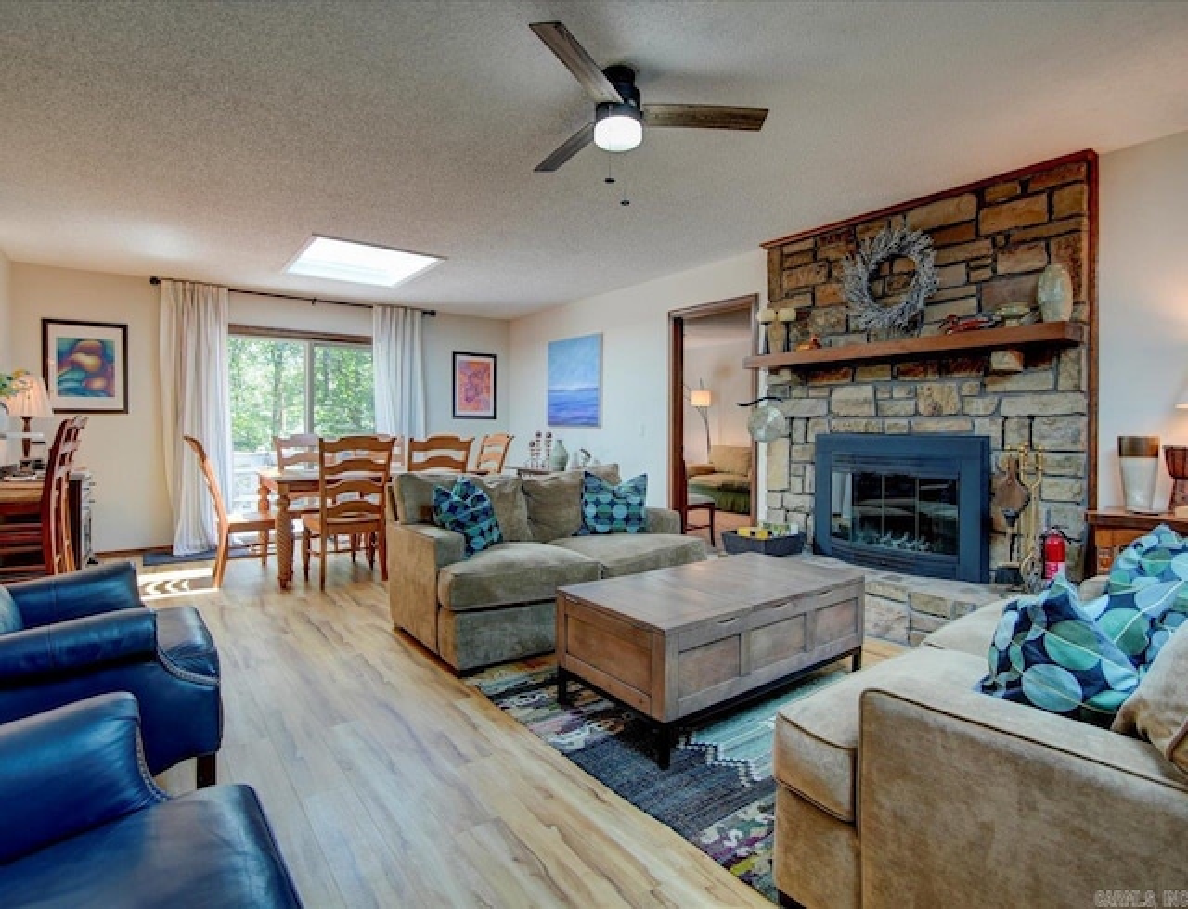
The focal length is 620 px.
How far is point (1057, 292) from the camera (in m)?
3.049
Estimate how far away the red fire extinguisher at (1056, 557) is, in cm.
305.1
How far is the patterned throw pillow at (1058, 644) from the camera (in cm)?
117.5
